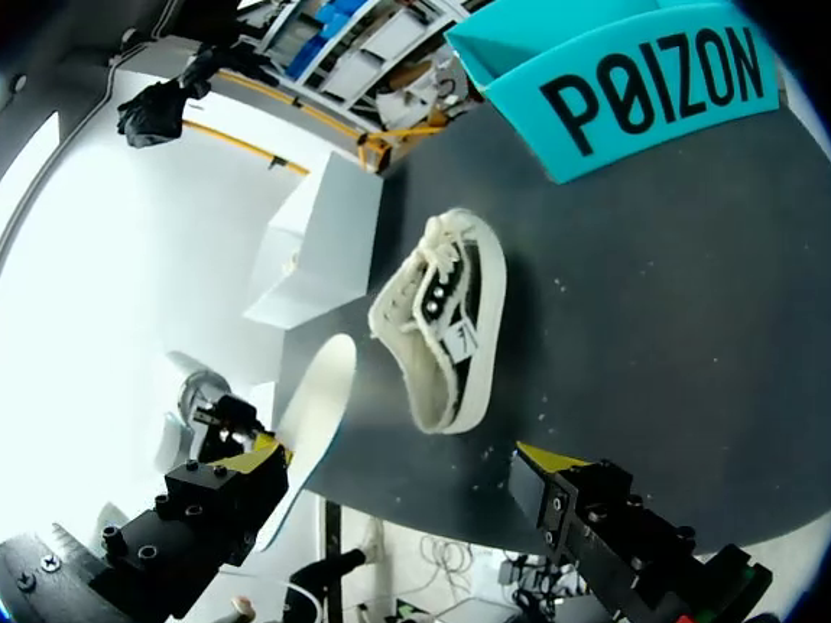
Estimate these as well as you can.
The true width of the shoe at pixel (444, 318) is 5.6 inches.
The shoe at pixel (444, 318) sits 11.2 inches from the camera.
